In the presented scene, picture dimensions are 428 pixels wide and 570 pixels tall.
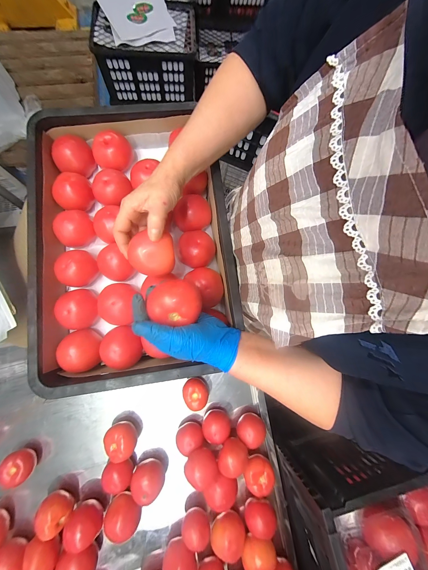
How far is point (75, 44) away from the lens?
5.702 feet

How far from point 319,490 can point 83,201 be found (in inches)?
26.57

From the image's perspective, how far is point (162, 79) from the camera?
1.12 m

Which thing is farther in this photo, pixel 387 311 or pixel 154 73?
pixel 154 73

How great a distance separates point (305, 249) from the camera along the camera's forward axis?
0.726ft

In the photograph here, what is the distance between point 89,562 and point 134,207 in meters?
0.72

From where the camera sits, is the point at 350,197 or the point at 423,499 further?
the point at 423,499

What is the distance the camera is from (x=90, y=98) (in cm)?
158.3

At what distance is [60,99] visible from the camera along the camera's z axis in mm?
1533

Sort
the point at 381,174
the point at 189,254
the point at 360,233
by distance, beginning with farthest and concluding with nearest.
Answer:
the point at 189,254
the point at 360,233
the point at 381,174

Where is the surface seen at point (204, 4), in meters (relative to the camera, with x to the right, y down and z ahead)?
(-0.067, -1.848, 1.356)

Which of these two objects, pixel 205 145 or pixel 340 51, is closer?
pixel 340 51

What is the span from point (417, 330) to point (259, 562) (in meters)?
0.61

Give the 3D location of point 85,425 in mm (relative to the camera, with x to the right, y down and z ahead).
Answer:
(-322, 351, 545)

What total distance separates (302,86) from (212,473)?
0.67 meters

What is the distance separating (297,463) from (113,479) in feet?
1.32

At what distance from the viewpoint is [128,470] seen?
1.654 ft

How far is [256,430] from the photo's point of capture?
52.6cm

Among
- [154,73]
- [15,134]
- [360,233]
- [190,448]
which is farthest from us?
[15,134]

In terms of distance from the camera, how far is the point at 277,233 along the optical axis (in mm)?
255

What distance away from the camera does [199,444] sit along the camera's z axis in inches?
20.30

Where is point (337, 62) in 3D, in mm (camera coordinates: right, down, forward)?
(105, -190, 182)

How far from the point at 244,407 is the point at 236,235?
47.7 centimetres
